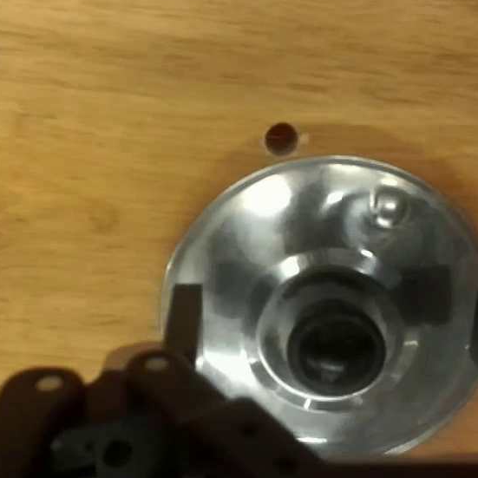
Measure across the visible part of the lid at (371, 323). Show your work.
Actual size ≈ 9.8 cm
Edge pixels: (212, 204), (469, 396)
Apparent size = √((469 - 212)² + (396 - 204)²) = 321 px
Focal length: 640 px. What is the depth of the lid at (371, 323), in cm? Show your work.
Depth = focal length · actual size / apparent size = 640 · 9.8 / 321 = 19.5 cm
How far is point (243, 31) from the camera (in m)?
0.173
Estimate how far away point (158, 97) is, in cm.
17.9
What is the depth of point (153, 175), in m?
0.184
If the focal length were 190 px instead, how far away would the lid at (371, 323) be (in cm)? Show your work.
Depth = focal length · actual size / apparent size = 190 · 9.8 / 321 = 5.8 cm
